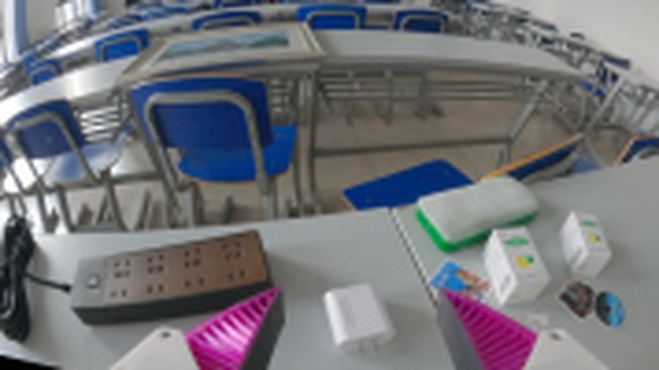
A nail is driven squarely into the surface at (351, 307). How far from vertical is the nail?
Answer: 3°
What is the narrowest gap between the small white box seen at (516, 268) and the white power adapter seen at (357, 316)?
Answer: 116 mm
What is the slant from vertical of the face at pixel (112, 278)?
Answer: 86°
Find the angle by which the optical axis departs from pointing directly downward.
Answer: 51°
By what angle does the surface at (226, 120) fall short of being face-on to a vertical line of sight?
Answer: 79°
